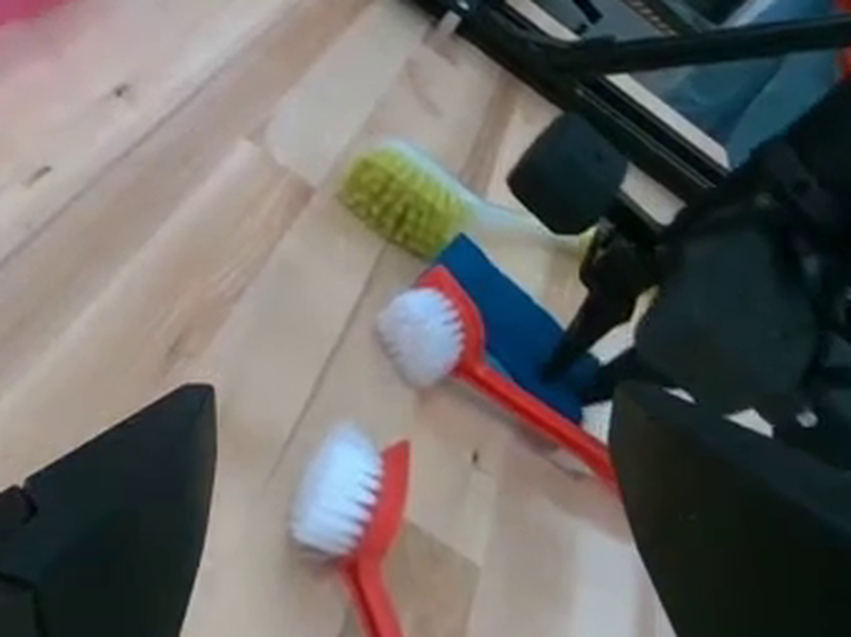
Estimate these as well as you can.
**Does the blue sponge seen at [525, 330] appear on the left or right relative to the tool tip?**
right

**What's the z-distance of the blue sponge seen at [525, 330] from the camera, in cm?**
39.9

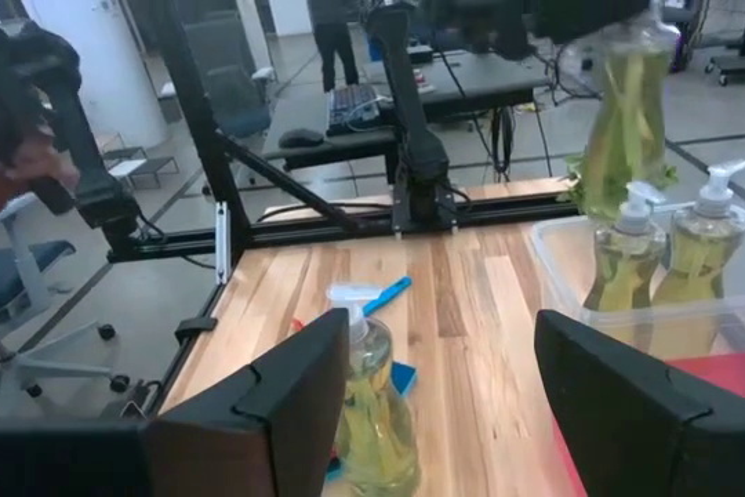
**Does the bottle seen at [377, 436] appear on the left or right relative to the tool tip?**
left

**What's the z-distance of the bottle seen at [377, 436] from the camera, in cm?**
36.3

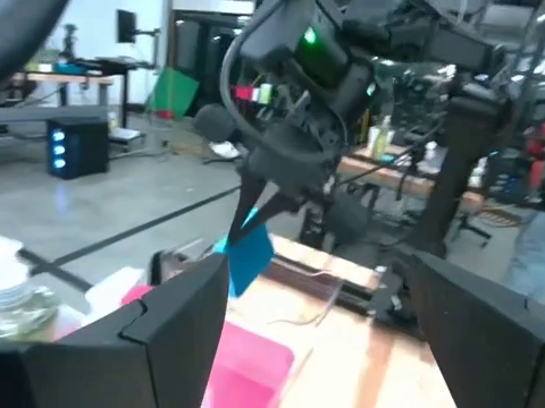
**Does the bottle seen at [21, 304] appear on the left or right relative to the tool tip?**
left

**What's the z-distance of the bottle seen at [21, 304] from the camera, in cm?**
26.0

